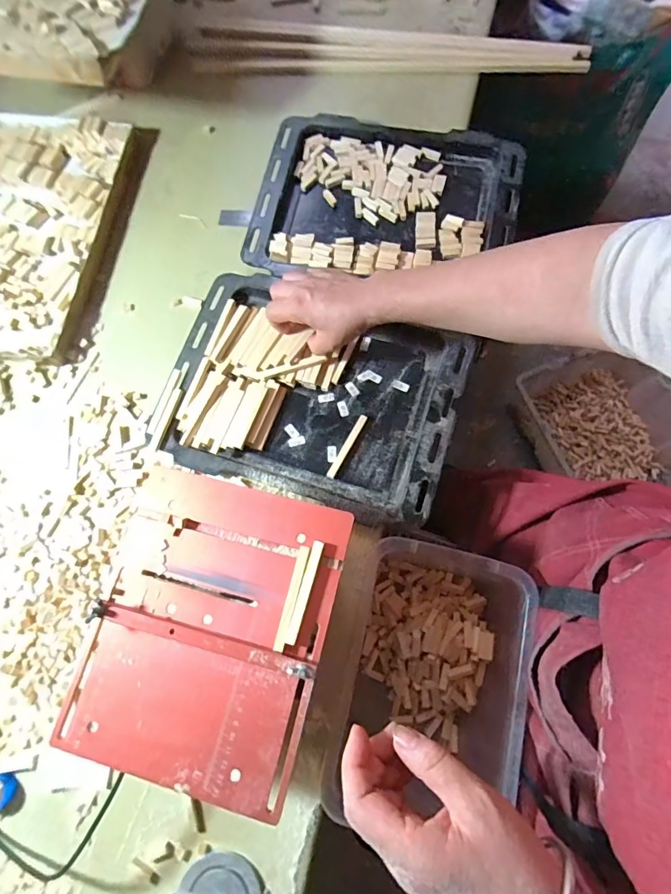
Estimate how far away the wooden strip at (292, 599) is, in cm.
37.0
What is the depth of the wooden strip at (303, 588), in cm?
37.3
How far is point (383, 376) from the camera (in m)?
0.526
